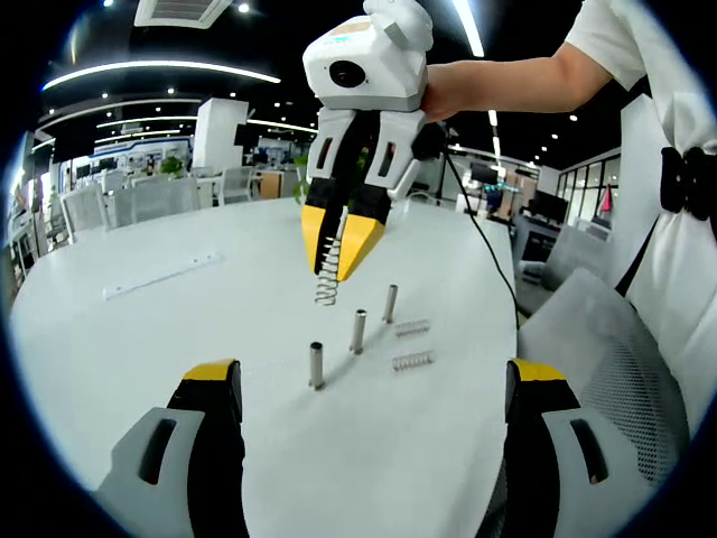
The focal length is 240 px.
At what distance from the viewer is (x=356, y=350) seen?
0.273 metres

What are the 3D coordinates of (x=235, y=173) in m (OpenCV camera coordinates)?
(-1.766, -1.195, 2.665)

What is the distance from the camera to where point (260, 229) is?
68.1cm

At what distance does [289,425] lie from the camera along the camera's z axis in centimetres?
16.8

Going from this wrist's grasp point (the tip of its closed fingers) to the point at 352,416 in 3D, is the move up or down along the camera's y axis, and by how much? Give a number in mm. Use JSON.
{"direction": "down", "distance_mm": 88}

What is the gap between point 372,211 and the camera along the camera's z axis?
145 mm

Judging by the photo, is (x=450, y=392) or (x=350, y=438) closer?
(x=350, y=438)

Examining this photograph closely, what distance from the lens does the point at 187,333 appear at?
9.33 inches

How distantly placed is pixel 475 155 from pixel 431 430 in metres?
6.636

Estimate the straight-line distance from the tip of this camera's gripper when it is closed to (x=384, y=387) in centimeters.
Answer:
13.8

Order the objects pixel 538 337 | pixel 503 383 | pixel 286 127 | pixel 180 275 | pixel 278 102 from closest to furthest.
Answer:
pixel 503 383 → pixel 538 337 → pixel 180 275 → pixel 278 102 → pixel 286 127

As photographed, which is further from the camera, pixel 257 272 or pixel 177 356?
pixel 257 272

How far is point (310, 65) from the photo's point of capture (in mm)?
101

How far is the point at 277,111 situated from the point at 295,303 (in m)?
6.885

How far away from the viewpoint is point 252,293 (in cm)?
35.8

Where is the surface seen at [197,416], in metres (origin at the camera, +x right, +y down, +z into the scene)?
(-0.057, 0.052, 0.051)

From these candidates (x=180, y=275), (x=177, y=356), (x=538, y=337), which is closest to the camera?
(x=177, y=356)

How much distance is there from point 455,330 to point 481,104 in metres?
0.309

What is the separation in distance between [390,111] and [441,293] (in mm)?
378

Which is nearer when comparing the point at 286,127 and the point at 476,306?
the point at 476,306

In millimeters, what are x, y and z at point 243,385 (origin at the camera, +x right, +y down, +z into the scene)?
(-128, 127, 197)

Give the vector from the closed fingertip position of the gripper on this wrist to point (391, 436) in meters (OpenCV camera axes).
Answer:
(0.018, 0.100, 0.056)

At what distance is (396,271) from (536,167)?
6713 mm

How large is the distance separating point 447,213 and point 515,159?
540.7 centimetres

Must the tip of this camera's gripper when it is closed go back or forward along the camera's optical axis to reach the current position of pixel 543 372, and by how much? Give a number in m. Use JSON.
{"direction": "back", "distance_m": 0.041}

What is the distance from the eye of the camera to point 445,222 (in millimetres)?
1203

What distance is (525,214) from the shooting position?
2952 millimetres
